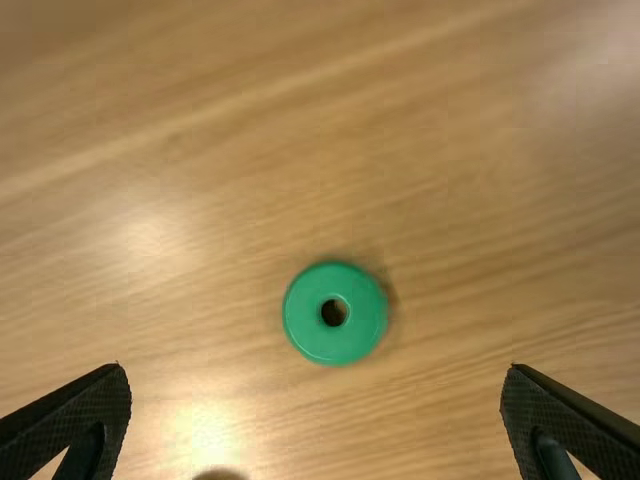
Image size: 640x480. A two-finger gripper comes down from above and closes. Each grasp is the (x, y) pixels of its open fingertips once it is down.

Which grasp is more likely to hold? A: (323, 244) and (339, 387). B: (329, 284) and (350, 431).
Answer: A

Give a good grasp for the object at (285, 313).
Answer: [[309, 249], [360, 377]]

